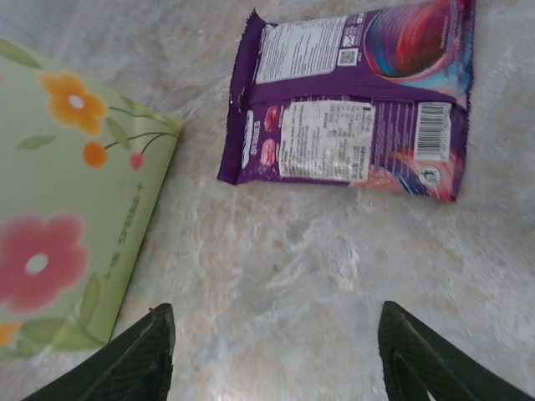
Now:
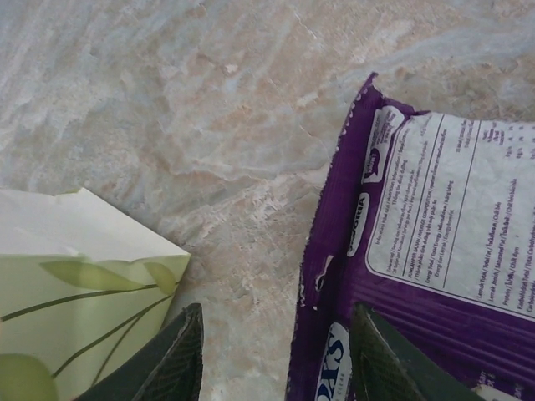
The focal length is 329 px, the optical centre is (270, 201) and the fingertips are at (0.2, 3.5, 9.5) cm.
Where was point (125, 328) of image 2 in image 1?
[153, 136]
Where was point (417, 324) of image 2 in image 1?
[272, 94]
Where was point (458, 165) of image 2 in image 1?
[286, 36]
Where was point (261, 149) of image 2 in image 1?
[218, 66]
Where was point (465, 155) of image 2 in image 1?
[289, 32]
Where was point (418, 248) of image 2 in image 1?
[272, 68]
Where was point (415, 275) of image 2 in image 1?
[271, 77]
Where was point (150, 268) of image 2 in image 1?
[164, 117]
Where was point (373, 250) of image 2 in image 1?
[258, 76]
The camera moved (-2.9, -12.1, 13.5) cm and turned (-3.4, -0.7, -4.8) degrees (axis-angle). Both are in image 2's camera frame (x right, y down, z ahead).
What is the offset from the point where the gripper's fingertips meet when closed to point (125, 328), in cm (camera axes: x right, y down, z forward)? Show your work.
Same point in image 1: (153, 136)
Lens distortion: small
With the camera's turn undone = (153, 136) rotated by (3.4, 0.7, 4.8) degrees = (163, 106)
Parallax in y = 106 - 328 = -222 px
Pixels from centre = 106 - 201 = -95 px
Depth = (focal length × move down - pixels from centre × move ahead) / parallax = (329 × (-12.1) - (-95) × 13.5) / (-222) = (-3980.9 - (-1282.5)) / (-222) = -2698.4 / (-222) = 12.2 cm
Right of the camera = (x - centre x) × depth / focal length = (125 - 270) × 12.2 / 329 = -5.4 cm
Down from the camera = (y - centre y) × depth / focal length = (328 - 201) × 12.2 / 329 = 4.7 cm
Offset = (right, down, depth) - fingertips = (-5.4, 4.7, 12.2) - (0.2, 3.5, 9.5) = (-5.6, 1.2, 2.7) cm
Would closing now pinch that exact spot? no
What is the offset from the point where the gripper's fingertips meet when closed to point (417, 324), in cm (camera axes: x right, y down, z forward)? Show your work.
Same point in image 1: (272, 94)
Lens distortion: small
With the camera's turn undone = (272, 94) rotated by (3.4, 0.7, 4.8) degrees = (286, 73)
Parallax in y = 73 - 324 = -251 px
Pixels from centre = 73 - 201 = -128 px
Depth = (focal length × move down - pixels from centre × move ahead) / parallax = (329 × (-12.1) - (-128) × 13.5) / (-251) = (-3980.9 - (-1728)) / (-251) = -2252.9 / (-251) = 9.0 cm
Right of the camera = (x - centre x) × depth / focal length = (417 - 270) × 9.0 / 329 = 4.0 cm
Down from the camera = (y - centre y) × depth / focal length = (324 - 201) × 9.0 / 329 = 3.4 cm
Offset = (right, down, depth) - fingertips = (4.0, 3.4, 9.0) - (0.2, 3.5, 9.5) = (3.8, -0.1, -0.5) cm
Would closing now pinch that exact spot? maybe
